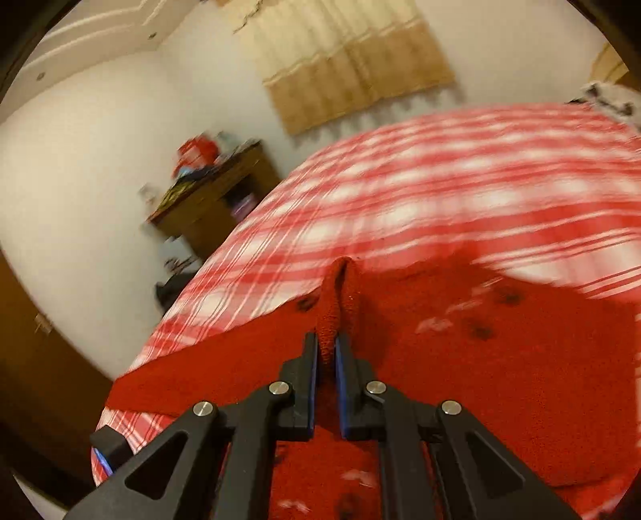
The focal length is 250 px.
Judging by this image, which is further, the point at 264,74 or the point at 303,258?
the point at 264,74

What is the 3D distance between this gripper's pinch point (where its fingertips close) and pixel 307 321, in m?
0.16

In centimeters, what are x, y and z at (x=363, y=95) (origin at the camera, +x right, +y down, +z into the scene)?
(31.1, -139.8, 152.5)

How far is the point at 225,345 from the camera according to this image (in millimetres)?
309

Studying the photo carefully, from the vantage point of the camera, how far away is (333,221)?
455 millimetres

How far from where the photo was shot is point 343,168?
0.71m

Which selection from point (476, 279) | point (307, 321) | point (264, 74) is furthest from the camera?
point (264, 74)

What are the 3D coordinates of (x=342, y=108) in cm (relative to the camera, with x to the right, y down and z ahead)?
(15.6, -134.4, 166.0)

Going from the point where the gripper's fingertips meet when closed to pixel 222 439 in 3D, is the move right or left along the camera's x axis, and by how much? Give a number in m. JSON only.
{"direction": "left", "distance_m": 0.032}

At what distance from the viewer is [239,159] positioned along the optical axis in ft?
6.25

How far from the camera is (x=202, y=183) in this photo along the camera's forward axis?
1.59 metres

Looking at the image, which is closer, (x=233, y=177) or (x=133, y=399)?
(x=133, y=399)

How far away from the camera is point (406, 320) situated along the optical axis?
0.23 metres

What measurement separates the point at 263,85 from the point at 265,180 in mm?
935

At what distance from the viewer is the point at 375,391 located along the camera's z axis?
7.5 centimetres

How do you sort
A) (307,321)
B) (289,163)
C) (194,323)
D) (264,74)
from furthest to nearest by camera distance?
(289,163)
(264,74)
(194,323)
(307,321)

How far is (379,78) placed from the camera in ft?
4.53

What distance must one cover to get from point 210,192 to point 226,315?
1626 millimetres

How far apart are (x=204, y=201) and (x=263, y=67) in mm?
1290

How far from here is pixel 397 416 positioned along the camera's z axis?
0.202ft

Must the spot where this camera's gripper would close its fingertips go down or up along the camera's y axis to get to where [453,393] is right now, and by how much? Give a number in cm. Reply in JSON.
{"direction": "down", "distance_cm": 5.2}

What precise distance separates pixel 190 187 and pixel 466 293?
1.79m

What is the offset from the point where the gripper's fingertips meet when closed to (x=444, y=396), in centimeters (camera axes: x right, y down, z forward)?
(9.0, 5.4, 2.4)

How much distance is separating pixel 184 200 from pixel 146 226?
21.33 inches

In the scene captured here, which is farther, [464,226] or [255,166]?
[255,166]

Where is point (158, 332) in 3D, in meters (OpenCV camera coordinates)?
(-0.339, 0.118, 0.419)

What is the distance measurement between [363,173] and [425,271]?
0.43 metres
